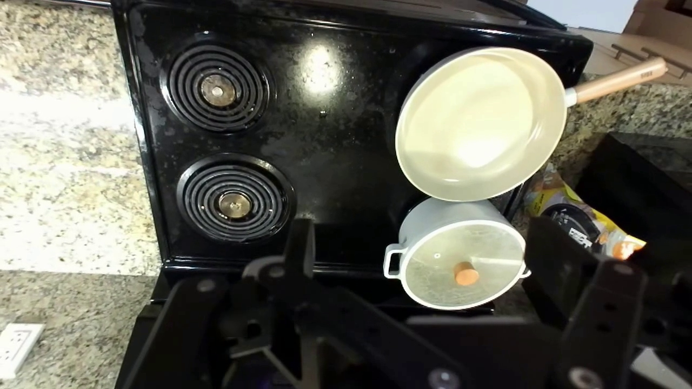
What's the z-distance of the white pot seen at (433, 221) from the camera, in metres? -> about 0.757 metres
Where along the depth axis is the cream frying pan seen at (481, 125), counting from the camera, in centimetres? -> about 74.2 centimetres
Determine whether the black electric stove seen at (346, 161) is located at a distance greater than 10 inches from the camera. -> yes
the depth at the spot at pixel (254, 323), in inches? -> about 4.4 inches
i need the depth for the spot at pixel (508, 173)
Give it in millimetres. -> about 779 millimetres
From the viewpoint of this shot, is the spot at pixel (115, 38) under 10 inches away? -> no
